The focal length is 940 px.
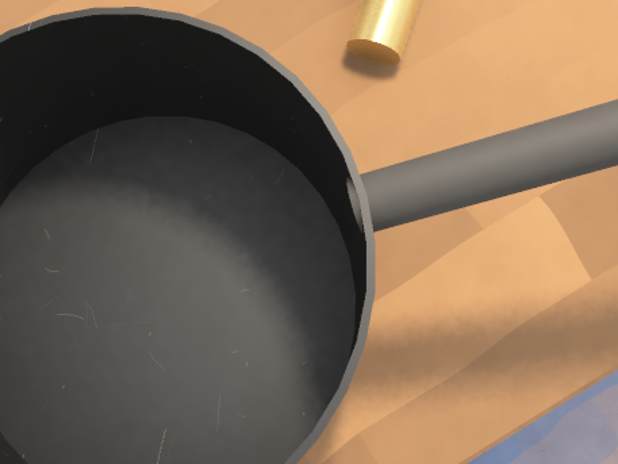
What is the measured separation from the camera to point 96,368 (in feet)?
1.435

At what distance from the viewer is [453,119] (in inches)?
18.13

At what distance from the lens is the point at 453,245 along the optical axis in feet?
1.469

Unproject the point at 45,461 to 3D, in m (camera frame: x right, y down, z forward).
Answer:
(-0.121, 0.106, 0.429)

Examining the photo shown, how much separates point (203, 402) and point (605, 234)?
7.79 inches

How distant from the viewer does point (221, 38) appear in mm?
355

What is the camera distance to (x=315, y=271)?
443 mm

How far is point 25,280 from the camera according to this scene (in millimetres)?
448

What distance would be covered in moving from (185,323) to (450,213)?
0.134 meters

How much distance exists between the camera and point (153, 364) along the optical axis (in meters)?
0.437

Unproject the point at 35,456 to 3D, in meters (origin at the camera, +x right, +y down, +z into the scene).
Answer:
(-0.126, 0.104, 0.430)

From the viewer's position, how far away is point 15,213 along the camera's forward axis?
1.493ft

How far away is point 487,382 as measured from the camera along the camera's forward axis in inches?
17.09

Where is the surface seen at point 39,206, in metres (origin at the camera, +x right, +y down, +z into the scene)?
(-0.133, -0.012, 0.455)
